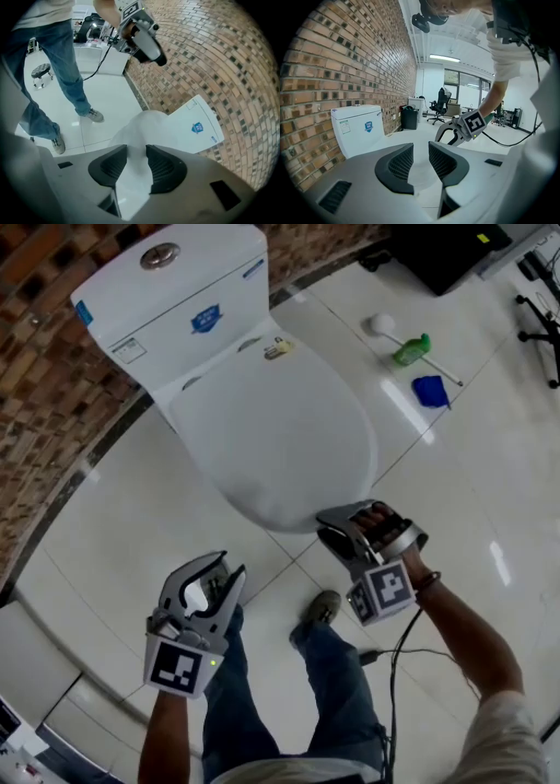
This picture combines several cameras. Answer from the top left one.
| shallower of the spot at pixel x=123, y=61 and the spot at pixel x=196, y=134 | spot at pixel x=196, y=134 |
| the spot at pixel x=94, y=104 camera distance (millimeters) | 684 |
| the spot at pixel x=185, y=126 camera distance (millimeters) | 385 |
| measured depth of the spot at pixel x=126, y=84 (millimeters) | 1218 |
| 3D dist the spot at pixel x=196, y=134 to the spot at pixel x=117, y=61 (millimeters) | 1468 |
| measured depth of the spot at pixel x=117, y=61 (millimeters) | 1010 |
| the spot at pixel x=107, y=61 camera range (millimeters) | 937 |
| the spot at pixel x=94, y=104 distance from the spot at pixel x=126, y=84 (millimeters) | 745 |
